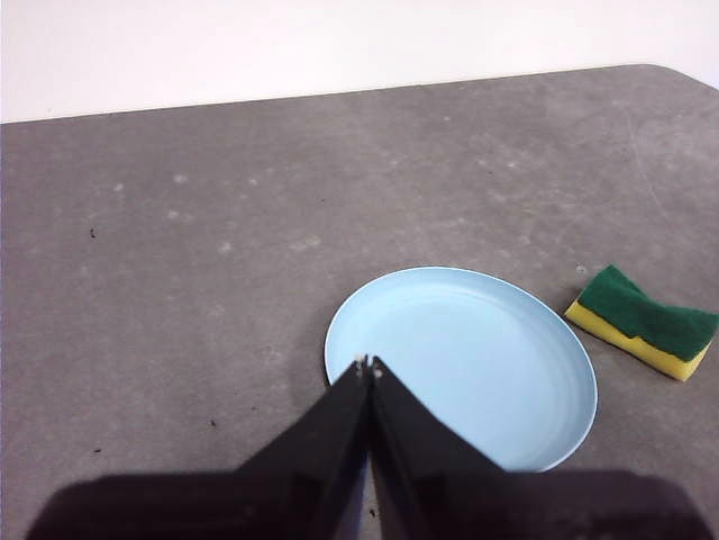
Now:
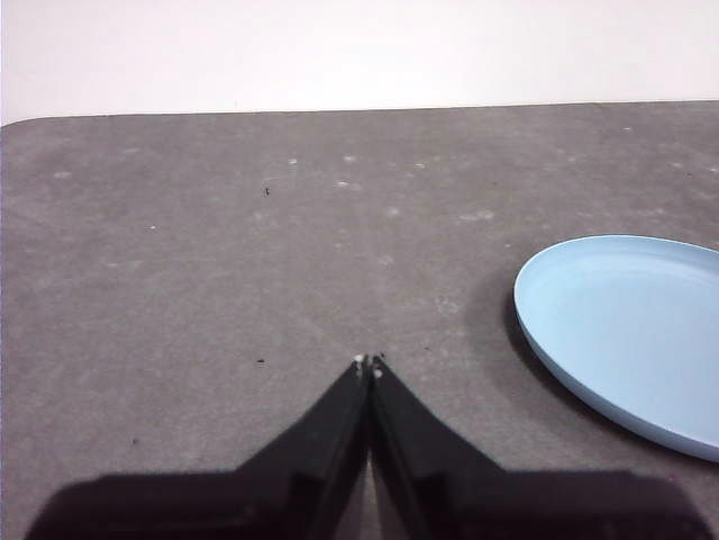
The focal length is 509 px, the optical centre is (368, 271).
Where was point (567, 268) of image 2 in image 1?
[375, 304]
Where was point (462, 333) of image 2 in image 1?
[285, 386]
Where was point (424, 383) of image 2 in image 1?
[249, 446]
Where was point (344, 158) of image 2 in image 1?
[174, 178]
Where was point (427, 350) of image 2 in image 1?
[253, 410]
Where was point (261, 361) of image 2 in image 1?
[97, 451]
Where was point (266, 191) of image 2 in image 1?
[92, 234]
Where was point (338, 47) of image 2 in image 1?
[156, 44]
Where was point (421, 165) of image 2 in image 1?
[254, 182]
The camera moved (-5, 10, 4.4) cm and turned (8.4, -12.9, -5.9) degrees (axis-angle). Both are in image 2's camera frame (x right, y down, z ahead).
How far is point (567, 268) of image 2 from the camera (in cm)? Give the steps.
Match in image 1: (375, 304)
Lens distortion: small
With the camera's turn undone = (375, 304) rotated by (-8.4, 12.9, 5.9) degrees = (486, 389)
Disparity in y = 389 - 268 = 121 px
Pixels from centre = 389 - 271 = 118 px
Depth = (focal length * move down - pixels from centre * move ahead) / disparity = (509 * 10 - 118 * 4.4) / 121 = (5090 - 519.2) / 121 = 4570.8 / 121 = 37.8 cm
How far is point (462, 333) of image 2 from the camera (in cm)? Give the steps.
Match in image 1: (285, 386)
Lens distortion: small
With the camera's turn undone = (285, 386) rotated by (-8.4, 12.9, 5.9) degrees = (384, 462)
Disparity in y = 462 - 333 = 129 px
Pixels from centre = 462 - 271 = 191 px
Depth = (focal length * move down - pixels from centre * move ahead) / disparity = (509 * 10 - 191 * 4.4) / 129 = (5090 - 840.4) / 129 = 4249.6 / 129 = 32.9 cm
